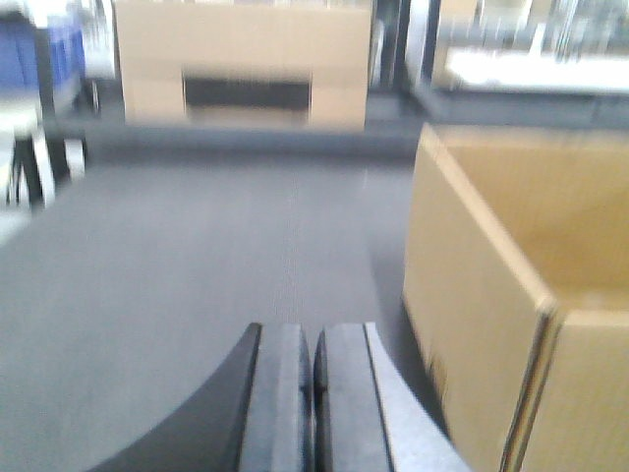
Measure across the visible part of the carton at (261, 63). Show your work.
Physical span ≈ 44.5 cm
Opposite edges: (120, 63), (367, 64)
Span in pixels = √((367 - 120)² + (64 - 63)²) = 247 px
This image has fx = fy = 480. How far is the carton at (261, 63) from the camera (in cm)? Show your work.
Distance = focal length × physical span / span in pixels = 480 × 44.5 / 247 = 86.5 cm
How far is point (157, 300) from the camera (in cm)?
55.6
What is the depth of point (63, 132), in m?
0.89
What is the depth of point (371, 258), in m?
0.66
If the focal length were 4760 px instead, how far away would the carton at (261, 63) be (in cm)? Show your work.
Distance = focal length × physical span / span in pixels = 4760 × 44.5 / 247 = 857.6 cm
